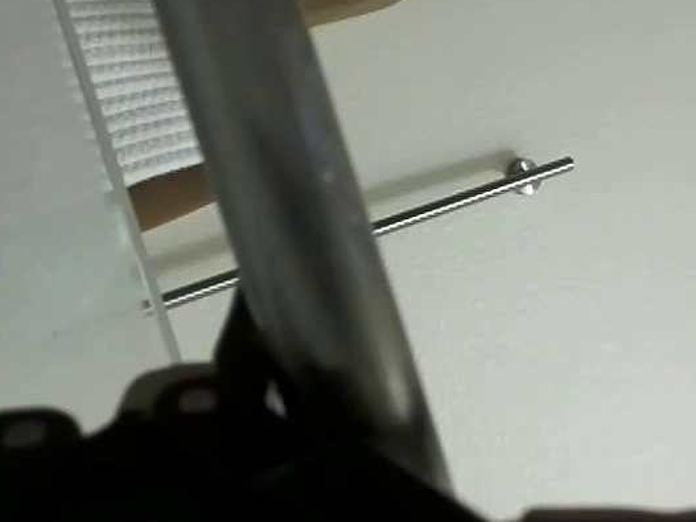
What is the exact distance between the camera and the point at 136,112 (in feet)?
1.647

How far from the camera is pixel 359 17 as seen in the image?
117.3cm

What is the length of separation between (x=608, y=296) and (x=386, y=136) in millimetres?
376

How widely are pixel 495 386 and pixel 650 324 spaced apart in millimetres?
245

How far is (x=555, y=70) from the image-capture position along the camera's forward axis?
1.264 metres

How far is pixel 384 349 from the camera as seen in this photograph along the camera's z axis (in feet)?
0.416

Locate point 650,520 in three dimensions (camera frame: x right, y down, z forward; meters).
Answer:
(0.031, 0.026, 0.099)

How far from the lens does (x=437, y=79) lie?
3.959ft

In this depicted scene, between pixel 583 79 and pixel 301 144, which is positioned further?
pixel 583 79

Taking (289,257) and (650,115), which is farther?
(650,115)

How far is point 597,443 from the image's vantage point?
128.1 centimetres

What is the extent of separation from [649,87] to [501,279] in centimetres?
34.8

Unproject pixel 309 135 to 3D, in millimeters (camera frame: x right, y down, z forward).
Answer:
(-5, -16, 122)

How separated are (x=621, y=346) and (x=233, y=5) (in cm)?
124.2

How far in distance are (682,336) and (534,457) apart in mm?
274

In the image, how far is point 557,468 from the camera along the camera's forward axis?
1.262 meters

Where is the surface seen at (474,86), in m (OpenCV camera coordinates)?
(0.163, -0.224, 1.225)

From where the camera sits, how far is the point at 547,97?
1260 mm

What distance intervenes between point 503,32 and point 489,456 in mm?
544

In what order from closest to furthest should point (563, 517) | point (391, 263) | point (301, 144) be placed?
point (563, 517), point (301, 144), point (391, 263)

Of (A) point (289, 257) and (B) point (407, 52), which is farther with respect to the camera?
(B) point (407, 52)

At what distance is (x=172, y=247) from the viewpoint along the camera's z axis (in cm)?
106.4

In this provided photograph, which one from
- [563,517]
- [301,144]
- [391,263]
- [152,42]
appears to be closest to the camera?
[563,517]
